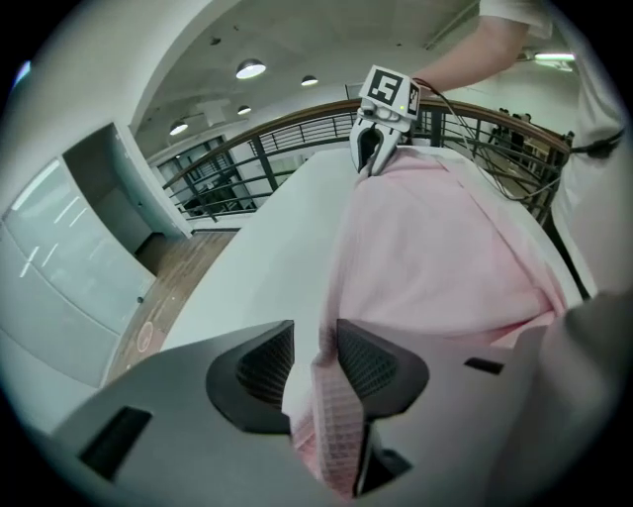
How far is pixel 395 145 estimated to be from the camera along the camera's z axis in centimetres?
21.1

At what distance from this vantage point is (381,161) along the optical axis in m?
0.24

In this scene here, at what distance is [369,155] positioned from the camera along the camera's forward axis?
25.7 centimetres

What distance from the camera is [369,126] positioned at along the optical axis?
0.21 m
